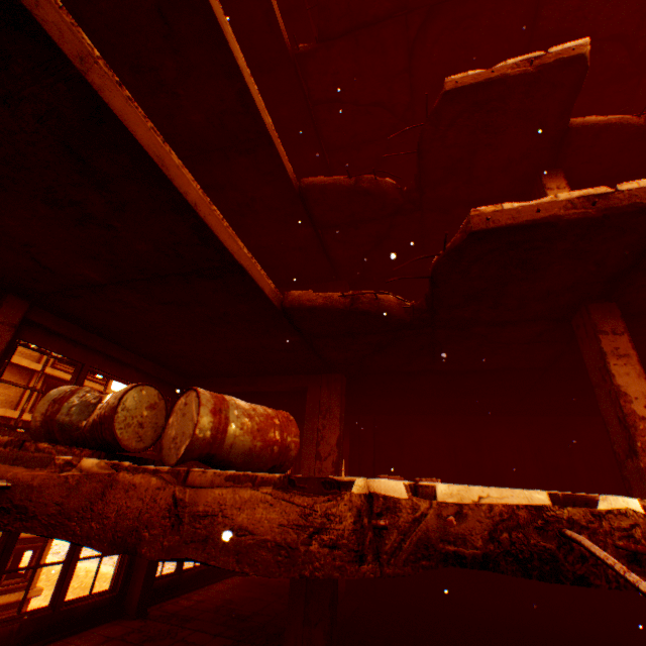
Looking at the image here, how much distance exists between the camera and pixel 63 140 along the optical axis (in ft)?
10.2

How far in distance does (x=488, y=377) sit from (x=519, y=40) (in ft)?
24.6

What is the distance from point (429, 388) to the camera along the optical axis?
9195 millimetres

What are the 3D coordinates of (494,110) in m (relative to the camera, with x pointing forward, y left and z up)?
(5.48, -2.90, 3.61)

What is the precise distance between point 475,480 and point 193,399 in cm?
1146

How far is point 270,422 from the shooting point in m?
2.49

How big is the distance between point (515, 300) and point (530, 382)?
424 centimetres

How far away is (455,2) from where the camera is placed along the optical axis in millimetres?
6492

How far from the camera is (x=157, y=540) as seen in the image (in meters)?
1.34

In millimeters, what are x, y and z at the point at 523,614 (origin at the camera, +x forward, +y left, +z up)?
(9031, -5602, -8142)

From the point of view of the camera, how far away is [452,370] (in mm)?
7961

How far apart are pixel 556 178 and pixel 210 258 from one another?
652 cm

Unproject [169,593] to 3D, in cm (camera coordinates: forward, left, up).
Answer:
(889, 424, -743)

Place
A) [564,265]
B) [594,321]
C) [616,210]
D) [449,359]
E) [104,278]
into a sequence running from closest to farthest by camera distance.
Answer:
[616,210]
[564,265]
[594,321]
[104,278]
[449,359]

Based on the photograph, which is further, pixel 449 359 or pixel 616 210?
pixel 449 359

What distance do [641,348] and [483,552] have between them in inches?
285

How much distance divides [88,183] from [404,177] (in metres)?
8.84

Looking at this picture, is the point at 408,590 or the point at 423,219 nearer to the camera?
the point at 423,219

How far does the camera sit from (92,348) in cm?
738

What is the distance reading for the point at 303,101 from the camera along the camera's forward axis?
8289 millimetres

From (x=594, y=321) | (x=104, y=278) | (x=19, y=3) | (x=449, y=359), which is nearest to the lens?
(x=19, y=3)

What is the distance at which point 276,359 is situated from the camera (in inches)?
316
